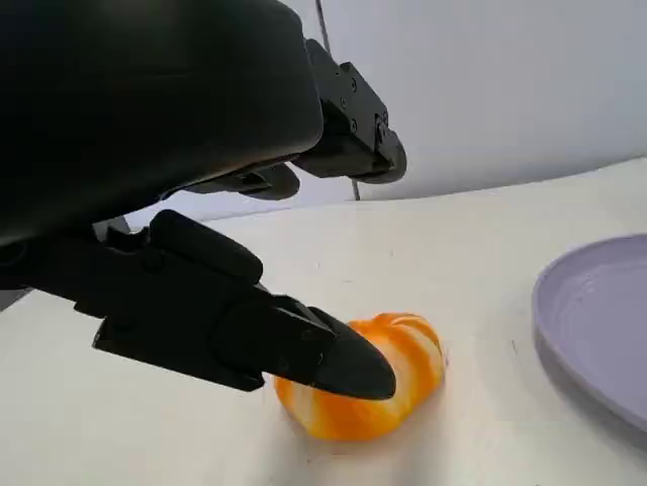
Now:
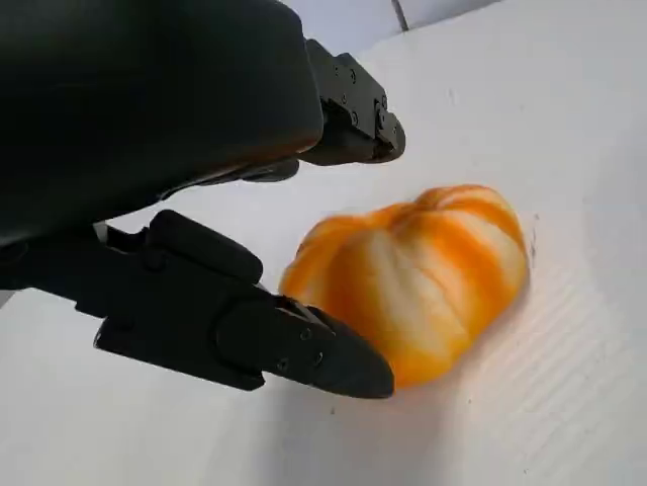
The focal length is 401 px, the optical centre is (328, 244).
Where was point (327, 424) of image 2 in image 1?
[308, 470]
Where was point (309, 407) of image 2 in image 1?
[293, 459]
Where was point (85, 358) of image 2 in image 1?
[45, 426]
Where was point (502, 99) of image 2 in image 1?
[430, 259]
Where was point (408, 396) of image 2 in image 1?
[371, 448]
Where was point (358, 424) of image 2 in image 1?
[334, 469]
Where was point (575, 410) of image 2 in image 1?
[479, 452]
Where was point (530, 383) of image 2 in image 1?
[452, 437]
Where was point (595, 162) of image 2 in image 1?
[488, 307]
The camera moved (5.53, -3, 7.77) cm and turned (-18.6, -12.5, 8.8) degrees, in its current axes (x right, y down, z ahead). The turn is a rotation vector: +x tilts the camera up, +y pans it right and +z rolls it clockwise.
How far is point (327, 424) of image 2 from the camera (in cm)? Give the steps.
Same point in image 1: (308, 470)
Lens distortion: small
With the camera's turn undone = (308, 470) rotated by (18.6, 12.5, -8.8) degrees = (416, 317)
Disparity in y = 317 - 424 = -107 px
Pixels from centre = 317 - 244 = 73 px
Depth = (focal length * move down - pixels from centre * move ahead) / disparity = (401 * (-3) - 73 * 7.77) / (-107) = (-1203 - 567.21) / (-107) = -1770.21 / (-107) = 16.5 cm
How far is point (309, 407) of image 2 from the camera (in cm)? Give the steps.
Same point in image 1: (293, 459)
Lens distortion: small
With the camera's turn undone = (293, 459) rotated by (18.6, 12.5, -8.8) degrees = (401, 309)
Disparity in y = 309 - 407 = -98 px
Pixels from centre = 309 - 244 = 65 px
Depth = (focal length * move down - pixels from centre * move ahead) / disparity = (401 * (-3) - 65 * 7.77) / (-98) = (-1203 - 505.05) / (-98) = -1708.05 / (-98) = 17.4 cm
